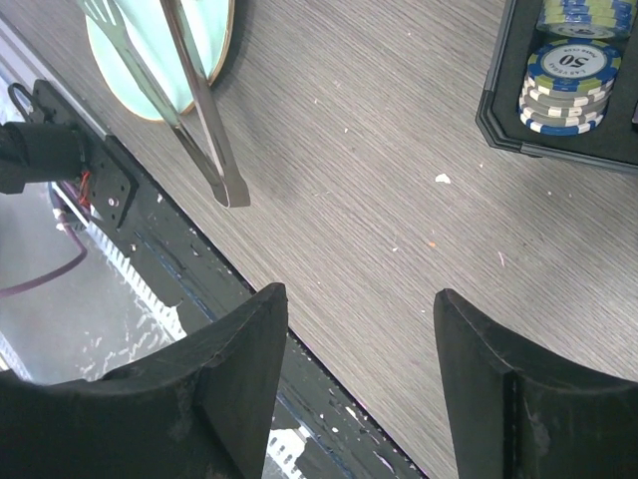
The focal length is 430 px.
[INFO] the plate at pixel (212, 30) offset from gripper (L/R): 0.12 metres to the left
[INFO] fingers to the plate at pixel (212, 30) forward along the approach axis: 0.27 metres
